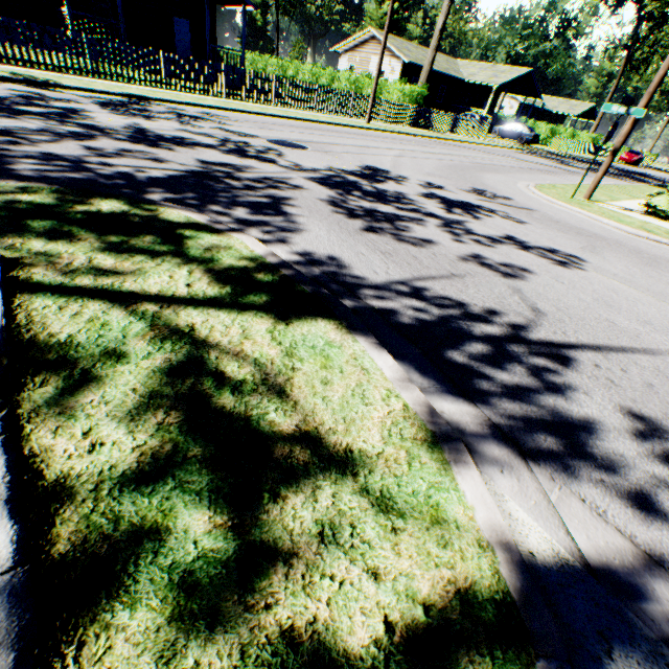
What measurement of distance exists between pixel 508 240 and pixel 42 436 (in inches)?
240

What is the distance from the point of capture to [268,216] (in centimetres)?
431

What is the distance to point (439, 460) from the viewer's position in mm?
1724

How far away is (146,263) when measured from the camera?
2.72 metres

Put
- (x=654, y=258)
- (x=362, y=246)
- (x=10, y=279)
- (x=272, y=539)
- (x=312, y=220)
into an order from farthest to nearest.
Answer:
(x=654, y=258)
(x=312, y=220)
(x=362, y=246)
(x=10, y=279)
(x=272, y=539)

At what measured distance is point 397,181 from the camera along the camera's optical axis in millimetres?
7660

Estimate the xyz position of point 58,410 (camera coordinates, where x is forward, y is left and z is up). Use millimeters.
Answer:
(1561, 1290, -354)

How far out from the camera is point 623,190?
14.6 m

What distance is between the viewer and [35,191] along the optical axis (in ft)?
11.3

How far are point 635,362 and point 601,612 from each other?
2525mm

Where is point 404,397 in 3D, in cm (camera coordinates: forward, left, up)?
(204, -42, -39)

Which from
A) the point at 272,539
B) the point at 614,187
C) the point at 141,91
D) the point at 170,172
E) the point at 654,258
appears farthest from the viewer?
the point at 614,187

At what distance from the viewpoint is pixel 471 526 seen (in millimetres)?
1479

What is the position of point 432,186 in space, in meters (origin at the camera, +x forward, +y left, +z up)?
(7.91, -2.31, 3.50)

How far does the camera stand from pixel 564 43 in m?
68.1

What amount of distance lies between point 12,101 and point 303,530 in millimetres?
10386

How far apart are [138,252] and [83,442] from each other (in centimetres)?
190

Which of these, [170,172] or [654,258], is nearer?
[170,172]

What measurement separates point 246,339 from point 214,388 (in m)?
0.46

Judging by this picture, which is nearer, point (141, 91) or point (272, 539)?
point (272, 539)

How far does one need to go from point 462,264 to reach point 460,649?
3.90 metres

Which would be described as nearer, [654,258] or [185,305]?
[185,305]

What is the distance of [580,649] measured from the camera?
126cm
